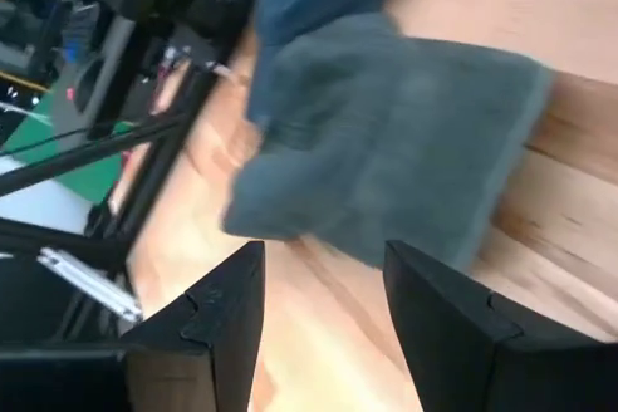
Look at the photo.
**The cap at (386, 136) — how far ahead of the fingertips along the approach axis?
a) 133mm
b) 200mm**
a)

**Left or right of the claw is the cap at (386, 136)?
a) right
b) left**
a)

